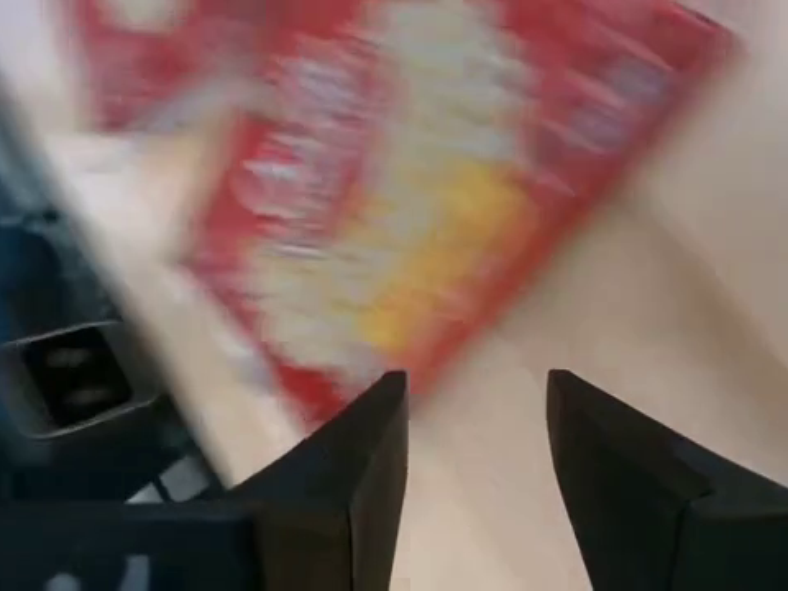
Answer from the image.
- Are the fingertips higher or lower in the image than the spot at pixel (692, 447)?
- In the image, the fingertips appear higher than the spot at pixel (692, 447).
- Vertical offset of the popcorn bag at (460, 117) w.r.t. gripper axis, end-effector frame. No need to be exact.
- For the arm to point straight at the popcorn bag at (460, 117), its up/down shift in the gripper's own frame is 0.05 m up.
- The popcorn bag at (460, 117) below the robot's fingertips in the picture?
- No.
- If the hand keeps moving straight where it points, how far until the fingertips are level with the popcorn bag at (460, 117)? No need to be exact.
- The along-axis distance from the fingertips to the popcorn bag at (460, 117) works out to 0.04 m.
